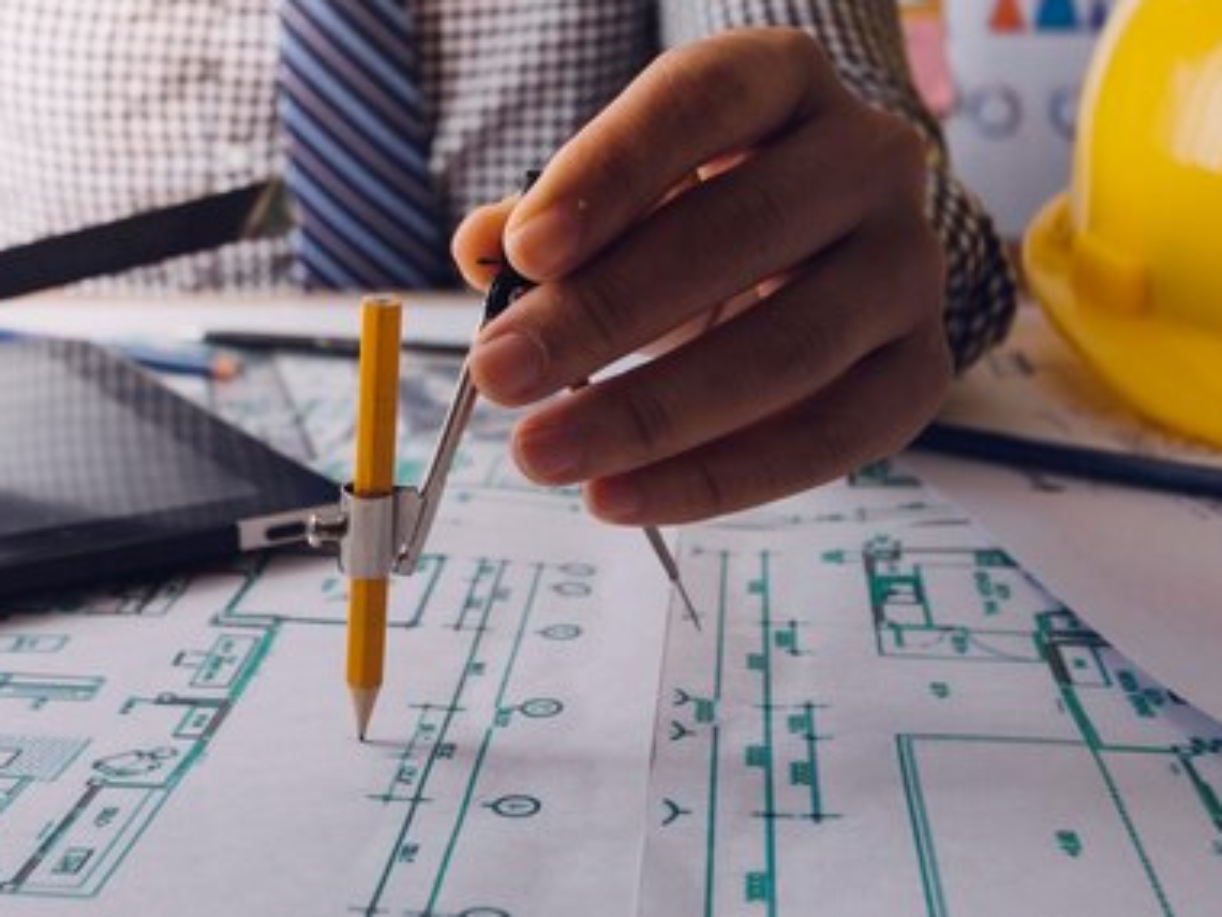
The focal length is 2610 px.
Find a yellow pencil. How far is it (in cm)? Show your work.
Location: (374, 487)
Opposite edges: (361, 738), (384, 297)
Size in the image = sqrt((384 - 361)^2 + (738 - 297)^2) = 442 px
True size ≈ 10.4 cm
Distance from the camera = focal length * true size / size in the image = 2610 * 10.4 / 442 = 61.4 cm
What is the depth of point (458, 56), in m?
1.101
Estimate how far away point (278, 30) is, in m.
1.089
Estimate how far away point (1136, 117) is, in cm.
84.0
